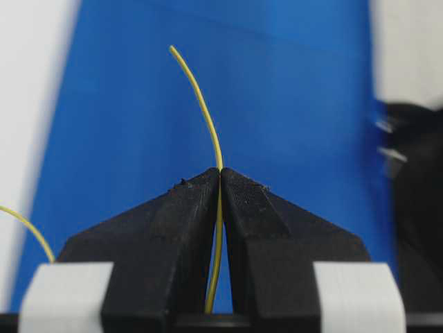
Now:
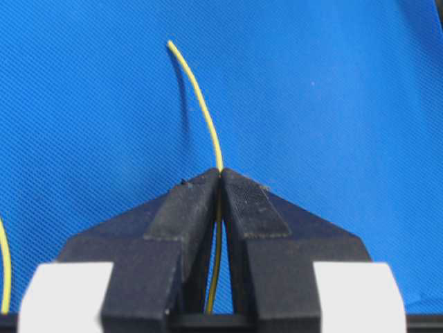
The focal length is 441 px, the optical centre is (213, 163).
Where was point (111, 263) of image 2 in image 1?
on the gripper
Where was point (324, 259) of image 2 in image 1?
on the gripper
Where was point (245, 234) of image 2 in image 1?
on the gripper
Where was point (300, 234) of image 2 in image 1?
on the gripper
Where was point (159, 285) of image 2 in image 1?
on the gripper
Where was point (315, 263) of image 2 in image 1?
on the gripper
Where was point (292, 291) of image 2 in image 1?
on the gripper
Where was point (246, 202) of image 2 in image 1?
on the gripper
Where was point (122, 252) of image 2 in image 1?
on the gripper
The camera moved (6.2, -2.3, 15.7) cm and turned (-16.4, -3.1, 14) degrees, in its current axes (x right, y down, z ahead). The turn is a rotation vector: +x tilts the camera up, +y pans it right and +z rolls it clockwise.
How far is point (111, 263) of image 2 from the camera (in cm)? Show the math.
Match in image 1: it moves with the camera, so can't triangulate
Depth by eye: about 7.1 cm
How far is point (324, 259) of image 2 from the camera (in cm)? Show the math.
Match in image 1: it moves with the camera, so can't triangulate
Depth by eye: about 7.3 cm
